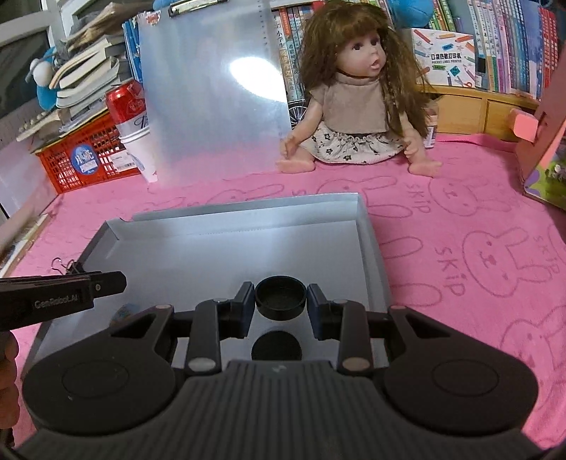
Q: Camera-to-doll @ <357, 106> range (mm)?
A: 313 mm
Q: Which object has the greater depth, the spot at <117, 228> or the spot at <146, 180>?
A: the spot at <146, 180>
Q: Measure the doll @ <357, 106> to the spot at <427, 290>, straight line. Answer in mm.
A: 245 mm
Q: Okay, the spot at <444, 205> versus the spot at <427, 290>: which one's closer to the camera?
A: the spot at <427, 290>
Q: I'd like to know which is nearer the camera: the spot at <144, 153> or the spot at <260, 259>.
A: the spot at <260, 259>
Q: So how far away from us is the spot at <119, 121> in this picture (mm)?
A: 343 mm
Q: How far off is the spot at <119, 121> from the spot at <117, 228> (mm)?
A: 185 mm
